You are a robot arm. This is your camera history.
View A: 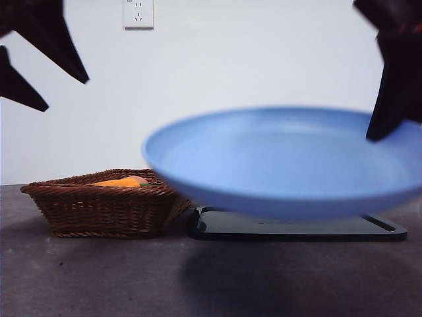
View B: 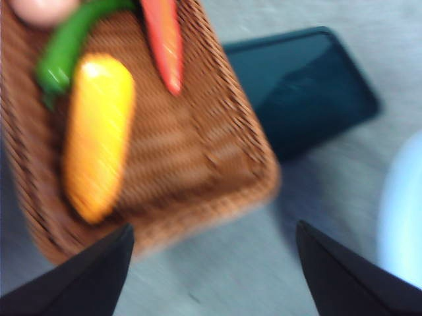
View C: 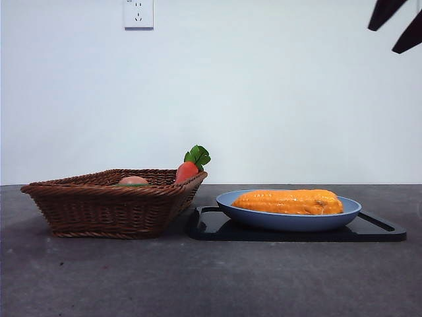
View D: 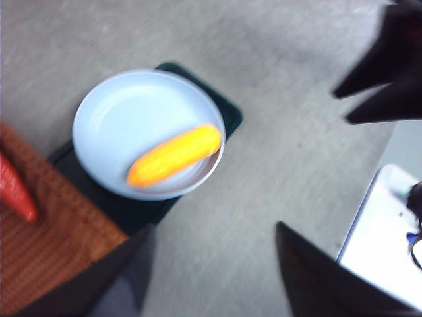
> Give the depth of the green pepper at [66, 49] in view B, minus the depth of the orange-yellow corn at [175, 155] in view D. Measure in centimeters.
-13.0 cm
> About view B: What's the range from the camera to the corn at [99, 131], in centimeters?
23.7 cm
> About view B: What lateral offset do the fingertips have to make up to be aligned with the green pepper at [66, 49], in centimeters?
left by 13.5 cm
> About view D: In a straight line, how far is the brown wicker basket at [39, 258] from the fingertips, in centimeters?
30.4 cm
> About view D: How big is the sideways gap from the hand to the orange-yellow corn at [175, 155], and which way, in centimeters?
left by 5.6 cm
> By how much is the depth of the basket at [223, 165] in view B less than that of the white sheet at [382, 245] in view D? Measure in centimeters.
14.7 cm
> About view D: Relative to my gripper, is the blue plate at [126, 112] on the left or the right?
left
